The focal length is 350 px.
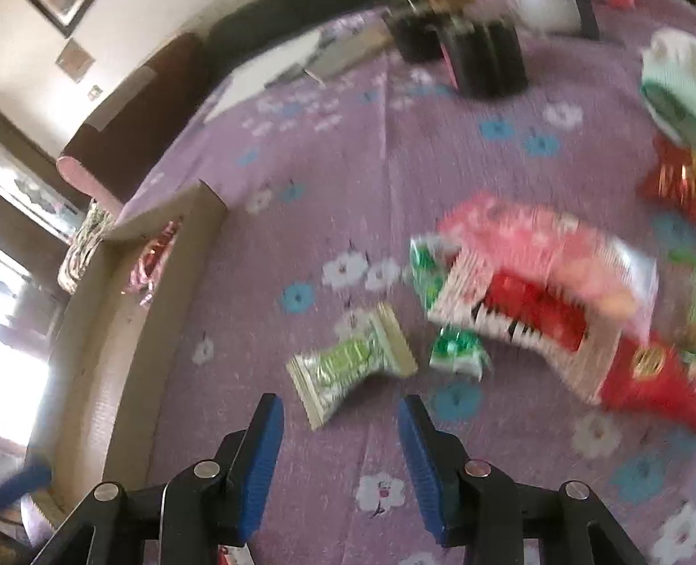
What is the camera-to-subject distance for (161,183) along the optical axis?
0.410 meters

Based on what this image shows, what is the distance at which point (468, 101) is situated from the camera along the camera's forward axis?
0.216 m

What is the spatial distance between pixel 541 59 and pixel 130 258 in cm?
44.3

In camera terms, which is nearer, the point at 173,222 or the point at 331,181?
the point at 331,181

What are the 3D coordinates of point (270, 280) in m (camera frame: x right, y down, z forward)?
(-0.047, -0.001, 0.210)

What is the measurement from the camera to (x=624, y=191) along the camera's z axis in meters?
0.134

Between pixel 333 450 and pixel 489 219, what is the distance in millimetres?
116

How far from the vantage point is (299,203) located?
23.7cm

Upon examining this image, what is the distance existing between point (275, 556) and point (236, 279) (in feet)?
0.558

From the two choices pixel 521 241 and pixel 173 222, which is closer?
pixel 521 241

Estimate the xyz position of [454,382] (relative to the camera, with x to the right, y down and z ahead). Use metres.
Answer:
(0.043, 0.040, 0.132)

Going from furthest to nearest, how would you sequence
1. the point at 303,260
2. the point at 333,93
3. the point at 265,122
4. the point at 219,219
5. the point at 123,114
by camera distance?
the point at 123,114, the point at 265,122, the point at 333,93, the point at 219,219, the point at 303,260

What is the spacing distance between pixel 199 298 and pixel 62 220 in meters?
3.345

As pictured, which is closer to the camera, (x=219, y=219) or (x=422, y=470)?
(x=422, y=470)

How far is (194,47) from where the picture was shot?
135.9 cm

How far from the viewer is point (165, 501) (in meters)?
0.057

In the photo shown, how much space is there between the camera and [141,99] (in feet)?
3.765

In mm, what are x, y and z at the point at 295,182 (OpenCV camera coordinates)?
(-39, -76, 255)

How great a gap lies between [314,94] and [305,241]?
0.223 m

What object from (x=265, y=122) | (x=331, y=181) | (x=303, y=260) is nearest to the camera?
(x=303, y=260)

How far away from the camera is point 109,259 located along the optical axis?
0.347 m

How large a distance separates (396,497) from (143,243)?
34.3 cm

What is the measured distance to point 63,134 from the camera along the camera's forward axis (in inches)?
79.92
